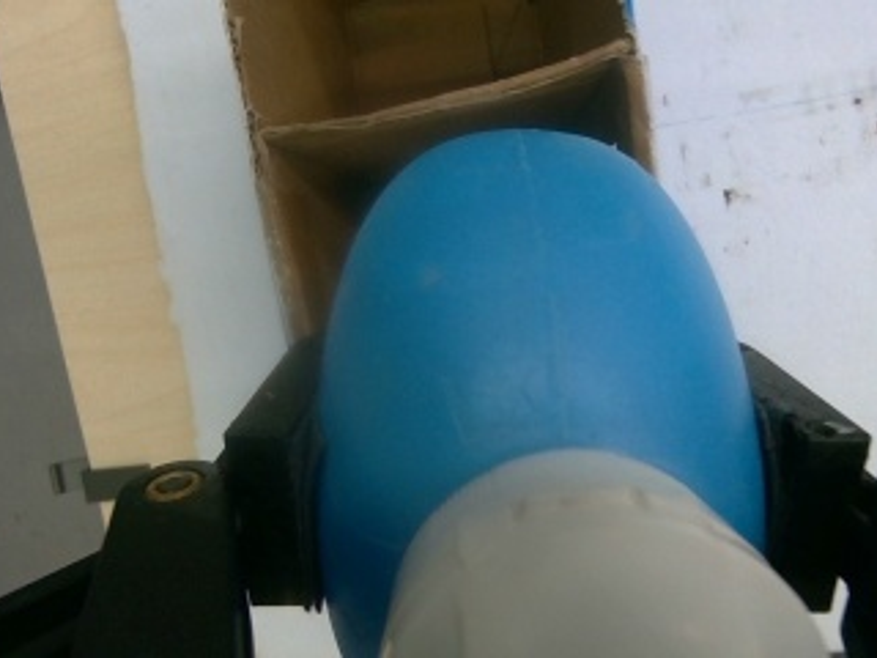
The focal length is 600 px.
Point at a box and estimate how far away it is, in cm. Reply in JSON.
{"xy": [374, 75], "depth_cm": 30.5}
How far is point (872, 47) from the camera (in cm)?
29.0
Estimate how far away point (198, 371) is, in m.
0.35
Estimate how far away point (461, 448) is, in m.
0.07
